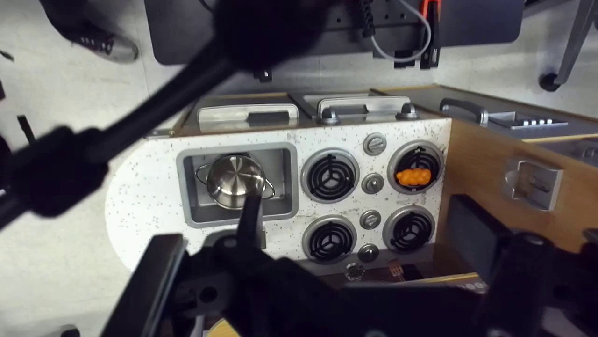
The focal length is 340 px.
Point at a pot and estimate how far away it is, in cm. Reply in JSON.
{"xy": [235, 180], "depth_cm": 76.5}
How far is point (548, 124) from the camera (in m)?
0.678
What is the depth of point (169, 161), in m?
0.714
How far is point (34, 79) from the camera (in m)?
1.122
